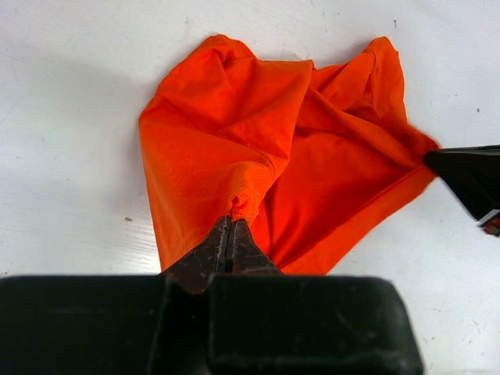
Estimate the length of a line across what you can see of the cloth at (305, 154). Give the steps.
Actual size ~ 28.3 cm
Edges: (142, 152), (423, 156)
Apparent size = sqrt((423 - 142)**2 + (156 - 152)**2) = 281 px
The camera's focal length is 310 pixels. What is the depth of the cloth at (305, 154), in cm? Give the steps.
Distance from the camera = focal length * actual size / apparent size = 310 * 28.3 / 281 = 31.2 cm
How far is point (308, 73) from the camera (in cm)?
31.2
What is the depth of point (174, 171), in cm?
24.4
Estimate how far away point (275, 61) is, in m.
0.317
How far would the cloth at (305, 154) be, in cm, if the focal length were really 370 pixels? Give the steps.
Distance from the camera = focal length * actual size / apparent size = 370 * 28.3 / 281 = 37.3 cm
